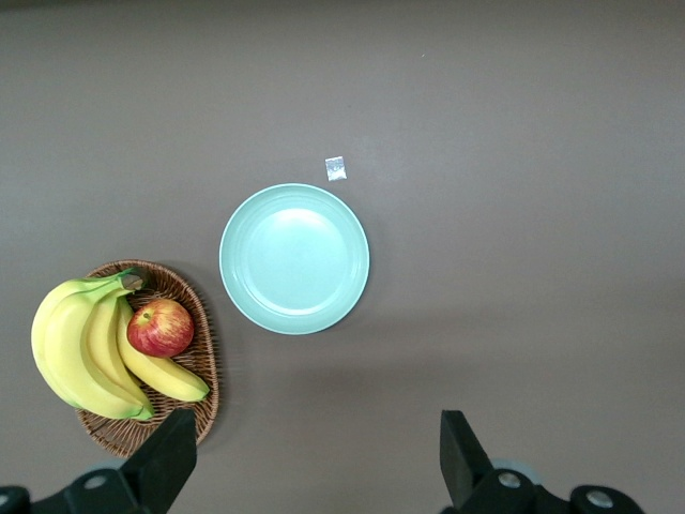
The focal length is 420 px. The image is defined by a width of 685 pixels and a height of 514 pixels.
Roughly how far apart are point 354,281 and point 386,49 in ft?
1.004

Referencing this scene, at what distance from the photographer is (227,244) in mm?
550

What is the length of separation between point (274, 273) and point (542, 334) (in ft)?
1.210

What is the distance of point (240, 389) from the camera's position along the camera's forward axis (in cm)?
58.3

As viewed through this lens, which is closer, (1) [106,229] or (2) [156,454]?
(2) [156,454]

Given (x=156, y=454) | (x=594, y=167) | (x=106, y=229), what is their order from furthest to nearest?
(x=106, y=229) → (x=594, y=167) → (x=156, y=454)

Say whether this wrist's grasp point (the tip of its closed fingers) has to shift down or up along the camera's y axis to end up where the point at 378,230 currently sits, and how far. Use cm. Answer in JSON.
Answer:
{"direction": "up", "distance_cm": 10.4}

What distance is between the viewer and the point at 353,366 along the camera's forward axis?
22.47 inches

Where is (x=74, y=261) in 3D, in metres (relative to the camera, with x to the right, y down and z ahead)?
(-0.387, 0.000, 0.586)

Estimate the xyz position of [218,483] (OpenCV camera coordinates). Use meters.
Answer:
(-0.183, 0.320, 0.594)

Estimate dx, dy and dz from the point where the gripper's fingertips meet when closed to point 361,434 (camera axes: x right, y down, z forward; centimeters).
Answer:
(3.2, 17.8, 41.2)

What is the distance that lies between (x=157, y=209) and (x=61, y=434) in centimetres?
36.4

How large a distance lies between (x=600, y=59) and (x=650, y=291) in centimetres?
30.8

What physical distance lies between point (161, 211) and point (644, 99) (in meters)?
0.656

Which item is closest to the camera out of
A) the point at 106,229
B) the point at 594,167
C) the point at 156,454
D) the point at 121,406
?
the point at 156,454

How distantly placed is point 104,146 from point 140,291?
20.9 centimetres

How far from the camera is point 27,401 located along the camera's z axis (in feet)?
1.984

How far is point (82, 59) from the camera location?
566 millimetres

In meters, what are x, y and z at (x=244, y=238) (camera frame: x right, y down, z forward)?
(-0.136, -0.031, 0.558)

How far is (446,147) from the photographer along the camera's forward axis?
545mm

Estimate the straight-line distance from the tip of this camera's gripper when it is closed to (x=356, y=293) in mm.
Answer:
381

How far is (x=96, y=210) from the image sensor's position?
578 mm

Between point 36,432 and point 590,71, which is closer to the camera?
point 590,71

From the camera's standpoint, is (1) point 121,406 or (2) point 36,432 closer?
(1) point 121,406

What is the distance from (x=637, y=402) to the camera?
1.813 feet

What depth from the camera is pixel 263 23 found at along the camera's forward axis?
54.8 centimetres

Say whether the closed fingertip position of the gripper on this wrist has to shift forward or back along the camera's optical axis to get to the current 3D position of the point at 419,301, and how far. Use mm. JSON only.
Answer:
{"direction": "forward", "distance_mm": 396}
